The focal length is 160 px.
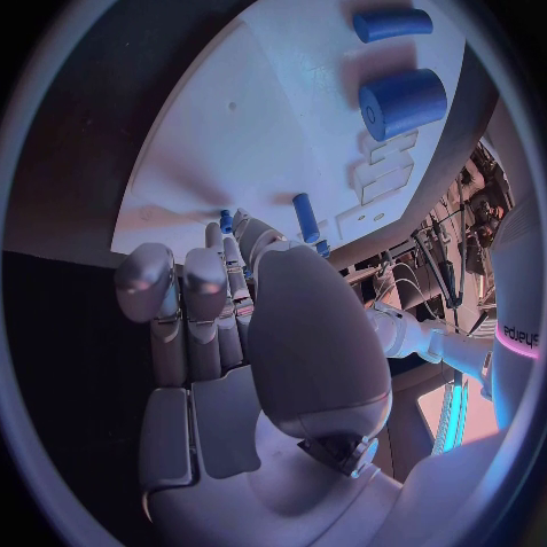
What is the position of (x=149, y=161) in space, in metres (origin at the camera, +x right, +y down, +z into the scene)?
(-0.087, -0.064, 0.076)

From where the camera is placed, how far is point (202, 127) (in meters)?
0.074

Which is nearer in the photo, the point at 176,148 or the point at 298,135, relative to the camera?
the point at 176,148

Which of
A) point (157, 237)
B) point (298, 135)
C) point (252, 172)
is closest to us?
point (298, 135)

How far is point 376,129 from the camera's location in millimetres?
75

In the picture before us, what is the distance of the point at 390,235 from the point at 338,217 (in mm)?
343

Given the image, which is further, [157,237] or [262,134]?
[157,237]

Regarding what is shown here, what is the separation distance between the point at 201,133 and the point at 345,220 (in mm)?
235

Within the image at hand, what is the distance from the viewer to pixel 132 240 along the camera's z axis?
13.8 cm

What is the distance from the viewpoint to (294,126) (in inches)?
3.62

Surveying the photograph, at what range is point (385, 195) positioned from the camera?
0.190 m

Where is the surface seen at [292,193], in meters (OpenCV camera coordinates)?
(0.021, -0.070, 0.159)

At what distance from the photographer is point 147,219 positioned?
4.85 inches

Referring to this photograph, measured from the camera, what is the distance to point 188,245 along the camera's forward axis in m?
0.191

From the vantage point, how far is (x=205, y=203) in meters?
0.135

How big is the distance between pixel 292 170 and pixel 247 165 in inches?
1.73

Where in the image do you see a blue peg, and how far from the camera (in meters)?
[306, 217], 0.139 meters

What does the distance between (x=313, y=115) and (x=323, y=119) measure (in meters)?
0.010
